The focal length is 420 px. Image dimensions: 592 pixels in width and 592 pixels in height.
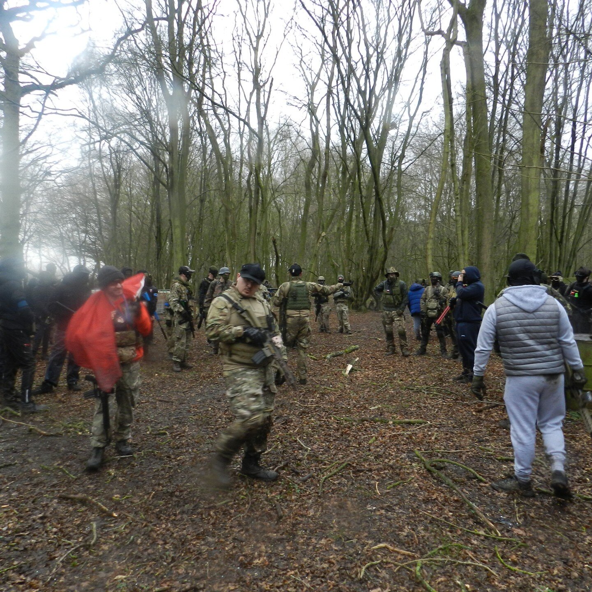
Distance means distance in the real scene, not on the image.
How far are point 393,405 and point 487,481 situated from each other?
2.59m

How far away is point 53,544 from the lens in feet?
10.5

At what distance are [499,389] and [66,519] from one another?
6.47 m

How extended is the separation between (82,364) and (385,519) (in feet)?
10.4

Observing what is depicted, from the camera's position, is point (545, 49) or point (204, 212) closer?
point (545, 49)

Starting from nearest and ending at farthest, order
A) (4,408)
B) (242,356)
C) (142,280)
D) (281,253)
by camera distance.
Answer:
1. (242,356)
2. (142,280)
3. (4,408)
4. (281,253)

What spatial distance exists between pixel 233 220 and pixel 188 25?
22.5 ft

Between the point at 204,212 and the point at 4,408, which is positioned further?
the point at 204,212

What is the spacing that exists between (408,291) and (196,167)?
61.6 ft

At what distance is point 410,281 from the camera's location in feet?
117

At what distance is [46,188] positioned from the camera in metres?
13.2

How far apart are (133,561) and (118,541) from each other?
317 mm

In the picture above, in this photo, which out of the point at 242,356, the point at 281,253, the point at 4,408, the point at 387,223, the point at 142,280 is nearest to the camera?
the point at 242,356

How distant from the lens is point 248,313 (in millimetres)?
4082

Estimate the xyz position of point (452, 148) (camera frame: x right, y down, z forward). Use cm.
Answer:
(470, -441, 1259)

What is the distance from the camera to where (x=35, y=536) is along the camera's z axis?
10.8ft

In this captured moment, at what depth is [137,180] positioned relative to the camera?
26.5 meters

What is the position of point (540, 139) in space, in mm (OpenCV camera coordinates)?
(5632, -3589, 9672)

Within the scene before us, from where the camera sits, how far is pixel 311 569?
2.91 meters

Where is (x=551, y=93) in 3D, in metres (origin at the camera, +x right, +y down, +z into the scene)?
(9.33, -7.40, 15.38)

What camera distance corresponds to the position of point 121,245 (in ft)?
90.6

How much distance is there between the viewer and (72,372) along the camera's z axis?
24.5 ft

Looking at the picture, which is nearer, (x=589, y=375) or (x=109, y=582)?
(x=109, y=582)
